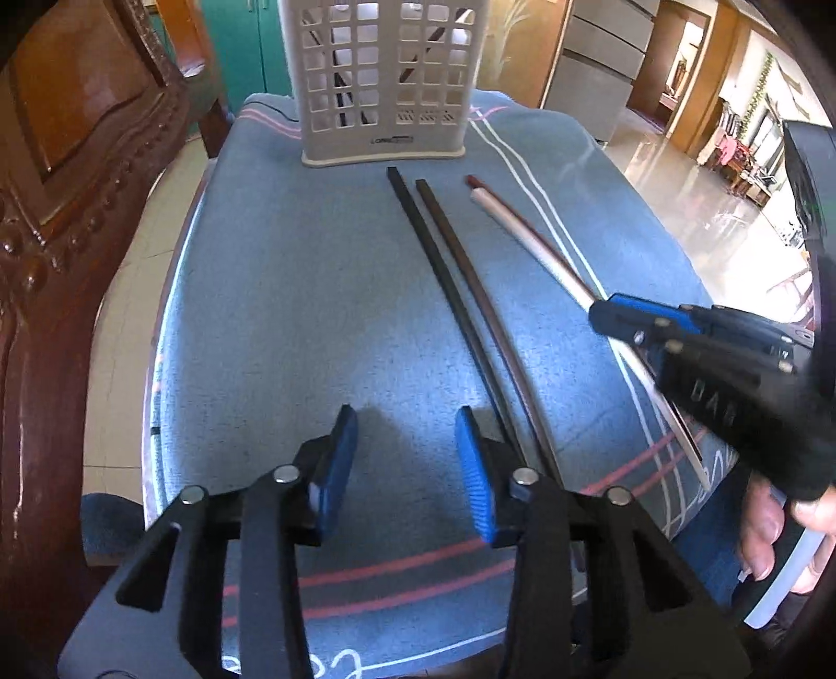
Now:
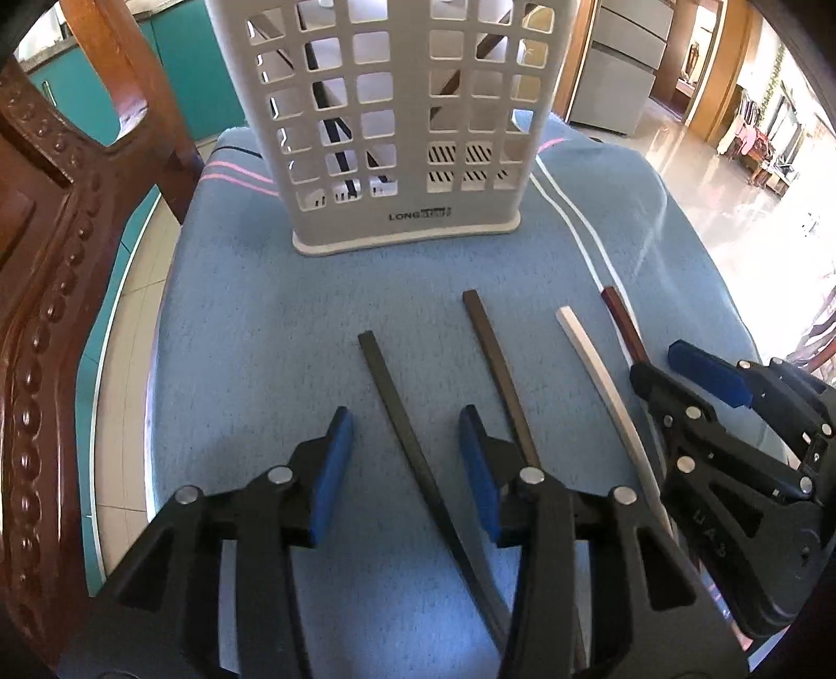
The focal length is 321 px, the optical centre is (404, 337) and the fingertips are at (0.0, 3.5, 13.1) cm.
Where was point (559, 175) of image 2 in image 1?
[502, 130]
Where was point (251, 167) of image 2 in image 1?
[271, 116]
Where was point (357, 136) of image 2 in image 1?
[354, 83]
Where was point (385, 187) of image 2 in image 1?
[370, 119]
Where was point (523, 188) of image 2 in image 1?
[464, 127]
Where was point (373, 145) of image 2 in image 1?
[364, 91]
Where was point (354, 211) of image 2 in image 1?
[348, 135]
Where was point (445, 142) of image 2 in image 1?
[408, 90]
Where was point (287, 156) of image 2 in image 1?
[310, 94]
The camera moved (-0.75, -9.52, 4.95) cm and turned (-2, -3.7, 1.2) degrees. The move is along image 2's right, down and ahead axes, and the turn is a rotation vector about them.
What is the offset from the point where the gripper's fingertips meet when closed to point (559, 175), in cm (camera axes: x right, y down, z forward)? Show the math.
Same point in image 1: (502, 130)
Lens distortion: too large to triangulate
Depth ≈ 19.4 cm
Right of the camera ≈ 11.4 cm
Down from the camera ≈ -12.0 cm
From the fingertips = (right, down, depth) - fingertips = (11.4, -12.0, 19.4) - (0.0, 3.5, 13.1) = (11.4, -15.5, 6.3) cm
Between the fingers? no
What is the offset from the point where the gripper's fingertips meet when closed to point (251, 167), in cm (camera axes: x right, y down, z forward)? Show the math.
Same point in image 1: (271, 116)
Lens distortion: too large to triangulate
Depth ≈ 18.1 cm
Right of the camera ≈ -10.6 cm
Down from the camera ≈ -11.8 cm
From the fingertips = (right, down, depth) - fingertips = (-10.6, -11.8, 18.1) - (0.0, 3.5, 13.1) = (-10.6, -15.3, 5.0) cm
Between the fingers? no
